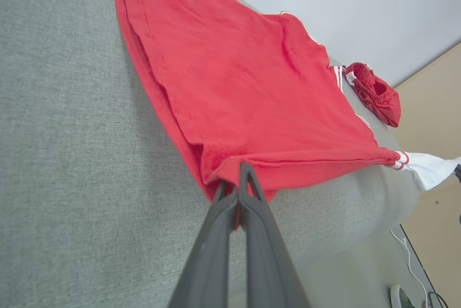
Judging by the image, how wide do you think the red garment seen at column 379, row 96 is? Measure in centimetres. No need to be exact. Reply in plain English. I'd estimate 8 centimetres.
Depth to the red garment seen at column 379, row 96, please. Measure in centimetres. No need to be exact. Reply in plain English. Approximately 46 centimetres.
